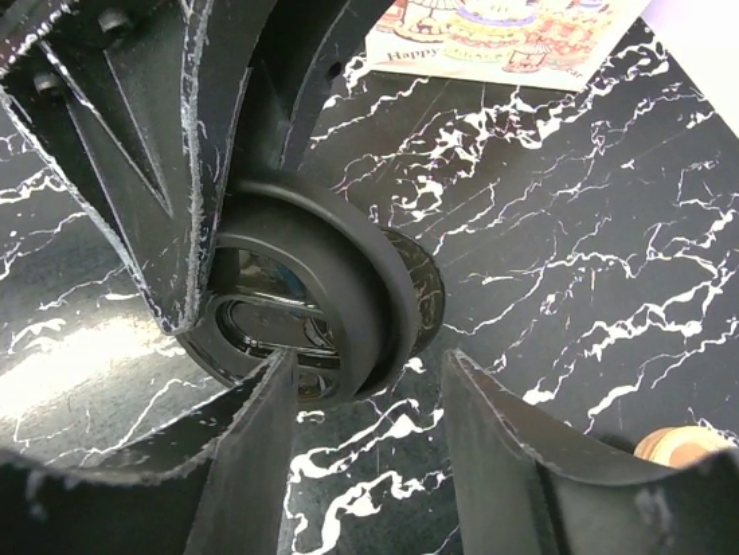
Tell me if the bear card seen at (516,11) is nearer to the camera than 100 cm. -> Yes.
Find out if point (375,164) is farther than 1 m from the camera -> No.
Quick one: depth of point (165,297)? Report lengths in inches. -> 5.8
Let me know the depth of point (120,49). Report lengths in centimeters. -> 13.0
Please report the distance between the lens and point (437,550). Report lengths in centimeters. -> 36.5
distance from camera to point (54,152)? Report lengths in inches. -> 5.5
